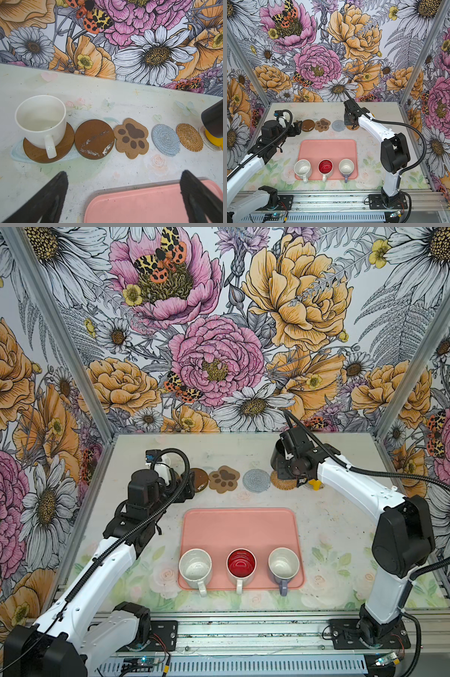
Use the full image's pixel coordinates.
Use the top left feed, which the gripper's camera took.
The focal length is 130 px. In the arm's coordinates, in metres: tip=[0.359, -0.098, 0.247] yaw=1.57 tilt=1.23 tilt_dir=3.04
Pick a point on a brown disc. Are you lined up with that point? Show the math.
Brown disc: pixel (37, 152)
Going straight down, the gripper lands at: (91, 213)
Error right in the picture ≈ -0.137 m
Error up in the picture ≈ 0.098 m
Picture right, in the arm's axes = (cos(yaw), sin(yaw)) = (cos(1.57), sin(1.57)) = (0.001, 1.000)
Picture up, in the arm's axes = (-sin(yaw), cos(yaw)) = (-1.000, 0.001)
Move = error right · picture right + error up · picture up = -0.137 · (0.001, 1.000) + 0.098 · (-1.000, 0.001) = (-0.098, -0.137) m
Target = tip + move = (0.359, -0.098) + (-0.098, -0.137) = (0.261, -0.235) m
Distance to move = √((-0.098)² + (-0.137)²) = 0.168 m
Lined up (within 0.02 m)? 0.168 ≥ 0.02, so no
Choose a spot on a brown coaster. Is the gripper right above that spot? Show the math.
Brown coaster: pixel (94, 139)
Going straight down, the gripper lands at: (91, 213)
Error right in the picture ≈ -0.019 m (as if seen from straight overhead; perspective puts the point's pixel right of the landing spot)
Error up in the picture ≈ 0.148 m
Picture right, in the arm's axes = (cos(yaw), sin(yaw)) = (cos(1.57), sin(1.57)) = (0.001, 1.000)
Picture up, in the arm's axes = (-sin(yaw), cos(yaw)) = (-1.000, 0.001)
Move = error right · picture right + error up · picture up = -0.019 · (0.001, 1.000) + 0.148 · (-1.000, 0.001) = (-0.148, -0.019) m
Target = tip + move = (0.359, -0.098) + (-0.148, -0.019) = (0.211, -0.117) m
Distance to move = √((-0.148)² + (-0.019)²) = 0.149 m
Lined up (within 0.02 m)? 0.149 ≥ 0.02, so no
